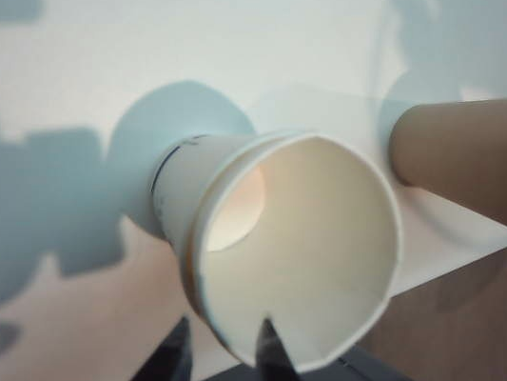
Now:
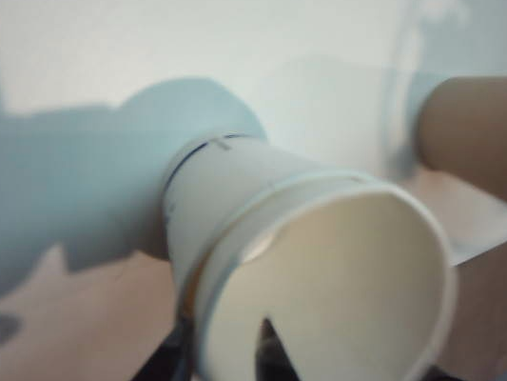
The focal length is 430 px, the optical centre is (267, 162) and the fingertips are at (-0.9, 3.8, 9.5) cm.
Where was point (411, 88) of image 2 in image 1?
[381, 114]
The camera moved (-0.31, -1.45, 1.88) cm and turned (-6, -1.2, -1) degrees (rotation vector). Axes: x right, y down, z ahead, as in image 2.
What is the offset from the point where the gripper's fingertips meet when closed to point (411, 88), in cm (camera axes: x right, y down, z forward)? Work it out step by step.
Same point in image 1: (381, 114)
Lens distortion: small
Without the rotation = (381, 114) rotated by (6, 1.2, 1) degrees = (394, 69)
Parallax in y = 69 − 88 = -19 px
Pixels from centre = 69 − 162 = -93 px
Depth = (focal length × move down − pixels from centre × move ahead) ÷ parallax = (430 × (-1.45) − (-93) × 1.88) ÷ (-19) = (-623.5 − (-174.84)) ÷ (-19) = -448.66 ÷ (-19) = 23.6 cm
Right of the camera = (x − centre x) × depth ÷ focal length = (411 − 267) × 23.6 ÷ 430 = 7.9 cm
Down from the camera = (y − centre y) × depth ÷ focal length = (88 − 162) × 23.6 ÷ 430 = -4.1 cm
From the fingertips = (right, down, depth) − fingertips = (7.9, -4.1, 23.6) − (-0.9, 3.8, 9.5) = (8.8, -7.9, 14.1) cm
Between the fingers? no
